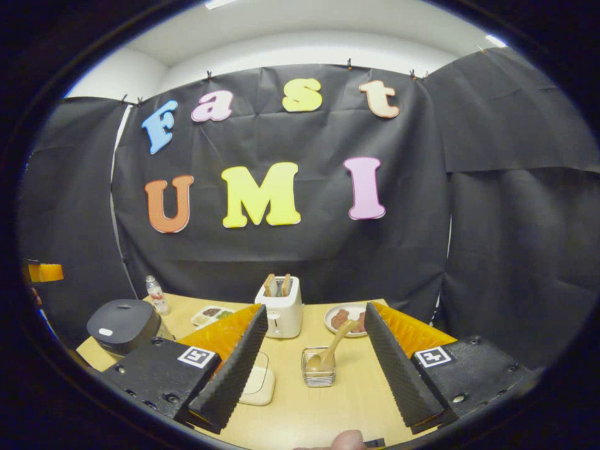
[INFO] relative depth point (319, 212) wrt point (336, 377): 53.4 centimeters
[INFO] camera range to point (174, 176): 86.4 centimeters
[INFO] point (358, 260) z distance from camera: 90.2 centimeters
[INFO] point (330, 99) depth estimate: 85.7 centimeters
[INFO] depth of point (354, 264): 90.4 centimeters
